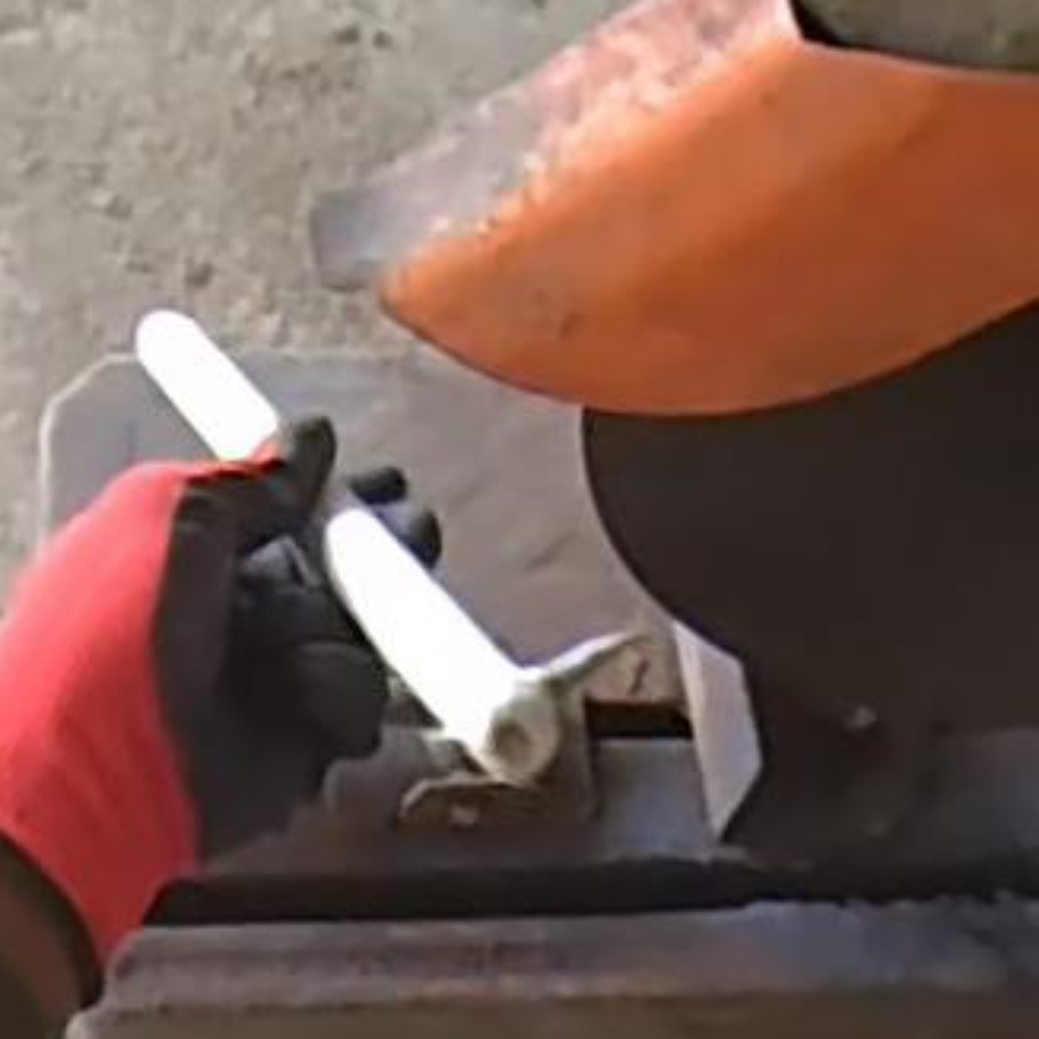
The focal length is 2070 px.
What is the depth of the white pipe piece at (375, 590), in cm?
54.5
